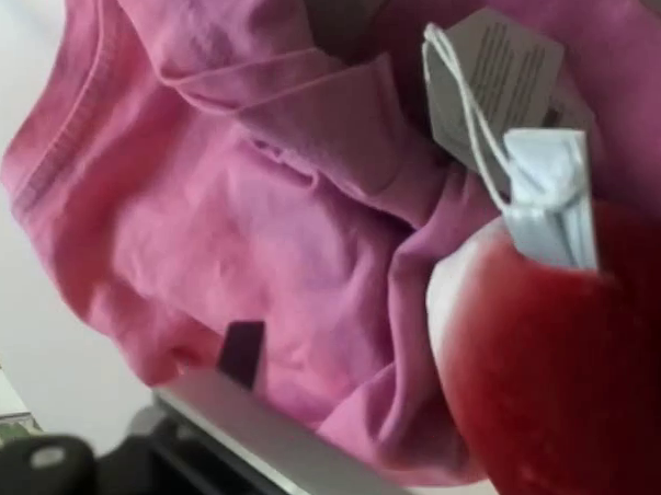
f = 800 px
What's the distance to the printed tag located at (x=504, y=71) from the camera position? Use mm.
about 185 mm
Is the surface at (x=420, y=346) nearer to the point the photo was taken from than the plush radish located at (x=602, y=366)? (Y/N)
N
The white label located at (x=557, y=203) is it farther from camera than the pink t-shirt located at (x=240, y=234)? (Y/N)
N
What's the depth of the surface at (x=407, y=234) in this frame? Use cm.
about 20.4 cm
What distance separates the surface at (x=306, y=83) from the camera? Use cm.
about 18.7 cm
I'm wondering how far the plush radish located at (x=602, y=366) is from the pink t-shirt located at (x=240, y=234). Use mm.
about 111 mm
